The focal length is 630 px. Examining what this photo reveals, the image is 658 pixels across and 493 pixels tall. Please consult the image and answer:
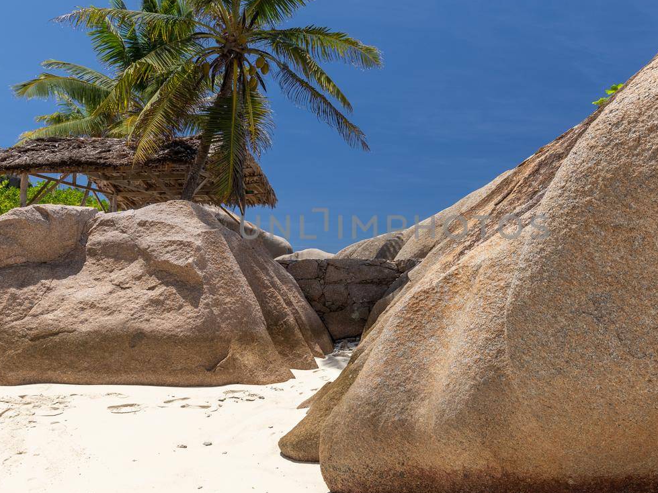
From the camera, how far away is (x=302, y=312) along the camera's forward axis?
22.9 ft

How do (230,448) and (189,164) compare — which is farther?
(189,164)

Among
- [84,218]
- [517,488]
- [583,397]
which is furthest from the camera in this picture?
[84,218]

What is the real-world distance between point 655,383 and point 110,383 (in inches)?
165

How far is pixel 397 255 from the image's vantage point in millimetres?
10581

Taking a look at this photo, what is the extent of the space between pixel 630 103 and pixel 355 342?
6.78 meters

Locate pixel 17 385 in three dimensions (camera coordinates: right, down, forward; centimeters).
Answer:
(-235, 105, 511)

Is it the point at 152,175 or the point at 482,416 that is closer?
the point at 482,416

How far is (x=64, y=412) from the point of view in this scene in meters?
4.34

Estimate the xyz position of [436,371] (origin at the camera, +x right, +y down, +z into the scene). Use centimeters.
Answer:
(46, 54, 268)

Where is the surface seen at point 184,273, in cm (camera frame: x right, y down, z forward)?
(-122, 23, 556)

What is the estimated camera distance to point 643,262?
200 cm

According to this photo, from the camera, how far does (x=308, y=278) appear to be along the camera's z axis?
9121 millimetres

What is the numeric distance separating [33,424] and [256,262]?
289cm

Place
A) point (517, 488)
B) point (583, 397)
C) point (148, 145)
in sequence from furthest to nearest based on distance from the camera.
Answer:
point (148, 145), point (517, 488), point (583, 397)

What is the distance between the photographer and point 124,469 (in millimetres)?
3339

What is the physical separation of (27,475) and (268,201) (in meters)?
13.2

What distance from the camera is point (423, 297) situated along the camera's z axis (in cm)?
293

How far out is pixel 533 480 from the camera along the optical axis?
243 centimetres

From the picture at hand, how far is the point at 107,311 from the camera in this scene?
542 cm

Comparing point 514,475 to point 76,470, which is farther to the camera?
point 76,470

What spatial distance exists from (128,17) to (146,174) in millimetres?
3476

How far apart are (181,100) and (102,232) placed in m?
7.35
